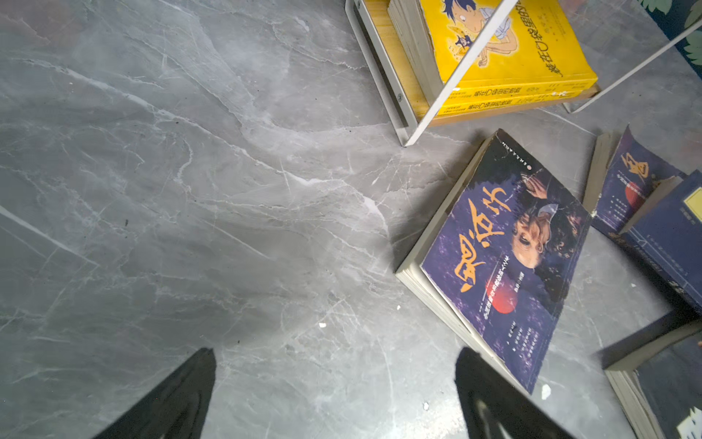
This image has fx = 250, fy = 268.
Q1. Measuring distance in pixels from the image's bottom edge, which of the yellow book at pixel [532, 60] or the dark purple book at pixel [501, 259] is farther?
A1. the yellow book

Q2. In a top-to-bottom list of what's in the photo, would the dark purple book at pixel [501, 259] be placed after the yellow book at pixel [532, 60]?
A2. yes

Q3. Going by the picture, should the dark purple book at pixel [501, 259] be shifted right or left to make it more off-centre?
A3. right

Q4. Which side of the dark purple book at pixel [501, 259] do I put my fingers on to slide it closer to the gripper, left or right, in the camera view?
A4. right

